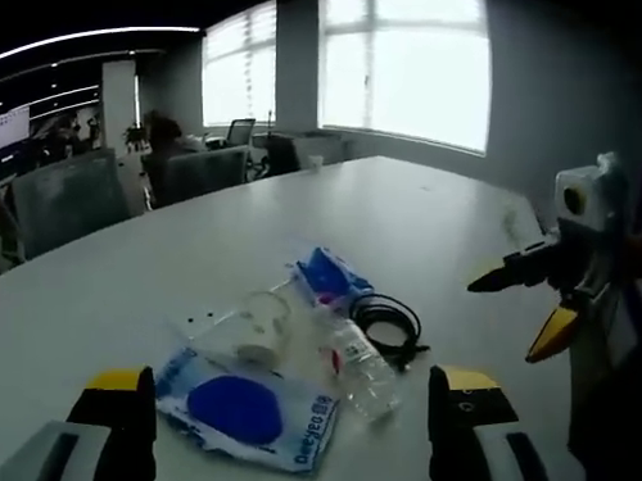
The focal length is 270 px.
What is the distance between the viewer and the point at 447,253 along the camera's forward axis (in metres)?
0.632

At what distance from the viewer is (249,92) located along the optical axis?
3666mm

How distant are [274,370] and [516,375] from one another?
36.3 centimetres

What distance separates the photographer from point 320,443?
0.218 meters

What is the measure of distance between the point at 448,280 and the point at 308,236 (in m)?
0.353

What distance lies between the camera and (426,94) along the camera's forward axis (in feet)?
7.097

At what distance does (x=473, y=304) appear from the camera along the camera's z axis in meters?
0.453

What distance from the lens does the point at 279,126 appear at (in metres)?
3.461

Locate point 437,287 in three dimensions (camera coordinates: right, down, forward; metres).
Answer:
(0.233, 0.093, 0.504)

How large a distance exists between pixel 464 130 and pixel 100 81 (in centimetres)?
653.0

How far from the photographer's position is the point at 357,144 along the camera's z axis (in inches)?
108.68

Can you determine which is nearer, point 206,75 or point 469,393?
point 469,393

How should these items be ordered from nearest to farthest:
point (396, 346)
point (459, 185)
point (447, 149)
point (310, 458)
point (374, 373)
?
1. point (310, 458)
2. point (374, 373)
3. point (396, 346)
4. point (459, 185)
5. point (447, 149)

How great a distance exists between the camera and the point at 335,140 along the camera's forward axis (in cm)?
171.7

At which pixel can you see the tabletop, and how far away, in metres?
(100, 302), 0.396 metres

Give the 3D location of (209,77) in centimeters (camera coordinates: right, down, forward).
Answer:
(-203.2, -308.4, 415.2)

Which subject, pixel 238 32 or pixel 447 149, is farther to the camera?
pixel 238 32

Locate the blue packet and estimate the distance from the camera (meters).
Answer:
(248,414), 0.245 meters
